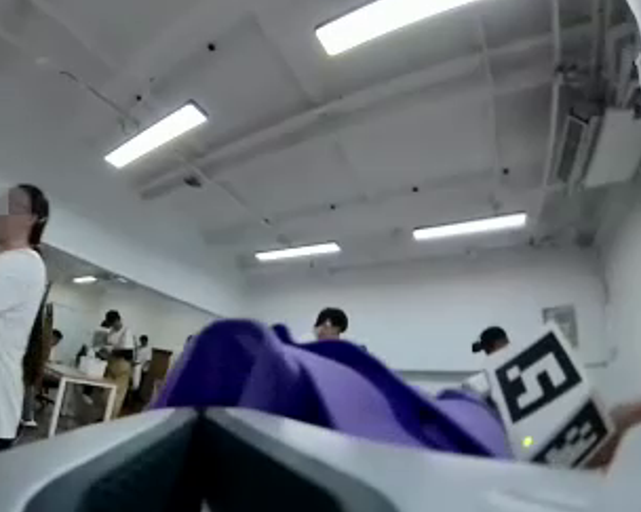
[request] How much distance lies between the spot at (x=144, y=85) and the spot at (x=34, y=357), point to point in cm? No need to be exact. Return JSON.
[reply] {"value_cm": 289}
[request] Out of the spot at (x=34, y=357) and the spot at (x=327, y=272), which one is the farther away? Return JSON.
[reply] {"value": "spot at (x=327, y=272)"}
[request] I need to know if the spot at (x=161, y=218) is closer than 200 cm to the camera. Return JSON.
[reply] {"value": false}
